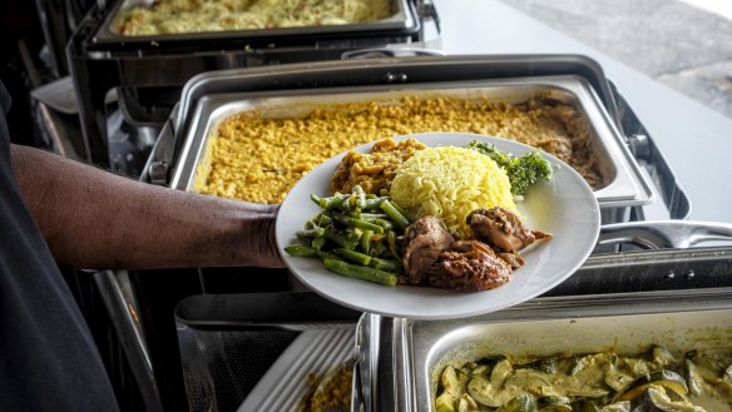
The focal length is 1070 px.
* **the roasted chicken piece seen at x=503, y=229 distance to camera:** 850 millimetres.
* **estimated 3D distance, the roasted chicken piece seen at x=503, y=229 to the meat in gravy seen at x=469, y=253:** 35 millimetres.
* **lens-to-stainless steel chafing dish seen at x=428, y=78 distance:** 1364 millimetres.
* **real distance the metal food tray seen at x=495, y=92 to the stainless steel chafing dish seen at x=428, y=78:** 89 millimetres.
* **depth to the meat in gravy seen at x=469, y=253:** 840 millimetres.
